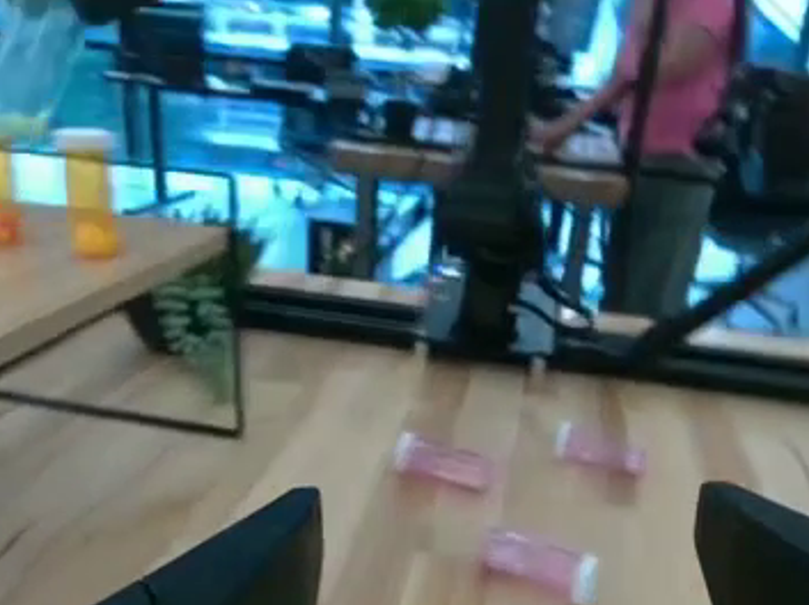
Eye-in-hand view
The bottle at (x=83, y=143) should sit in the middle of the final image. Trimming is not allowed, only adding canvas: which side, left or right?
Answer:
left
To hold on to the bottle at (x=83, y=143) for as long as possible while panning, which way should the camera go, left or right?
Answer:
left
